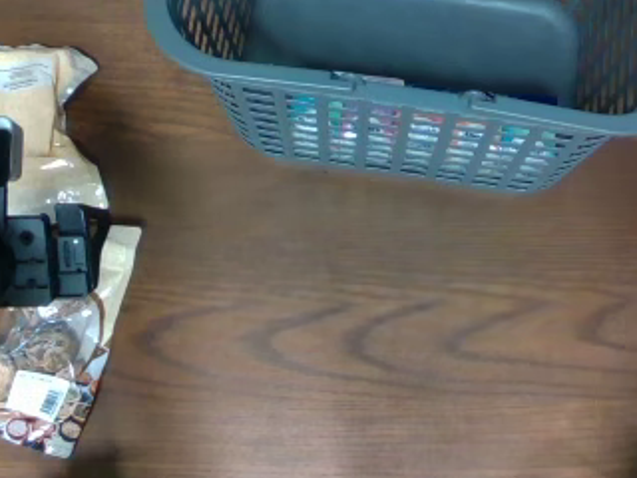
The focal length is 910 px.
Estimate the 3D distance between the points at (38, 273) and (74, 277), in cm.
2.9
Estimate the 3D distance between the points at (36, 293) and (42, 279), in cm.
1.1
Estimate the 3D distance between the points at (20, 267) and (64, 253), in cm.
3.2
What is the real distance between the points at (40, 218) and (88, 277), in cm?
5.8
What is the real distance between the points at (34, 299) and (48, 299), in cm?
1.0
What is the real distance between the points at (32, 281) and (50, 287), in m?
0.013
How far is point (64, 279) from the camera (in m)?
0.642
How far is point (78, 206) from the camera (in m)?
0.635
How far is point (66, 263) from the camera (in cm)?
63.9
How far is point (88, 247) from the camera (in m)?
0.636
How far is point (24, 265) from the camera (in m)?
0.618
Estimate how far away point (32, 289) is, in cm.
62.3
